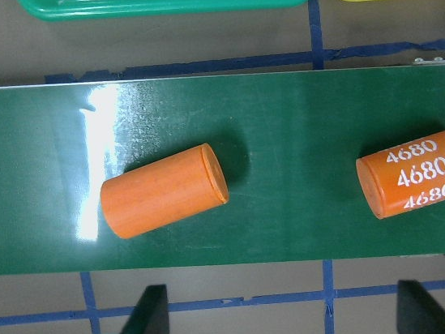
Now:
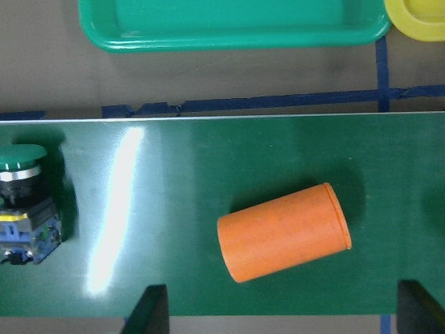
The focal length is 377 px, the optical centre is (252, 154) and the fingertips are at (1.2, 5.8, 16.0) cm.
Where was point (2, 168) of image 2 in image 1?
out of view
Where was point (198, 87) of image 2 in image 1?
[137, 53]
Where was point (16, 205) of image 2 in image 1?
out of view
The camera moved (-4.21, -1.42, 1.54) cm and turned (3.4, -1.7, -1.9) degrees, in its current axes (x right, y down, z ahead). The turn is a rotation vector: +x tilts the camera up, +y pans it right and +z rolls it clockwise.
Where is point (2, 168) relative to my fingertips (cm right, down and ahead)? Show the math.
Same point in image 1: out of view, so can't triangulate
Depth: about 24.7 cm
Right of the camera = (x - centre x) * depth / focal length = (2 - 252) * 24.7 / 377 = -16.4 cm
Down from the camera = (y - centre y) * depth / focal length = (168 - 154) * 24.7 / 377 = 0.9 cm
Offset = (right, down, depth) - fingertips = (-16.4, 0.9, 24.7) - (1.2, 5.8, 16.0) = (-17.6, -4.9, 8.7) cm
Between the fingers? no
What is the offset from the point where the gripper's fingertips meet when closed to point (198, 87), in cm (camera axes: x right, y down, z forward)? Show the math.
Same point in image 1: (137, 53)
Lens distortion: small
Without the rotation = (137, 53) rotated by (-3.4, 1.7, 1.9) degrees = (154, 74)
Shift in x = 154 - 198 = -44 px
Pixels from centre = 154 - 252 = -98 px
Depth = (focal length * move right - pixels from centre * move ahead) / shift = (377 * (-4.21) - (-98) * 1.54) / (-44) = (-1587.17 - (-150.92)) / (-44) = -1436.25 / (-44) = 32.6 cm
Right of the camera = (x - centre x) * depth / focal length = (198 - 252) * 32.6 / 377 = -4.7 cm
Down from the camera = (y - centre y) * depth / focal length = (87 - 154) * 32.6 / 377 = -5.8 cm
Offset = (right, down, depth) - fingertips = (-4.7, -5.8, 32.6) - (1.2, 5.8, 16.0) = (-5.9, -11.6, 16.6) cm
Between the fingers? no
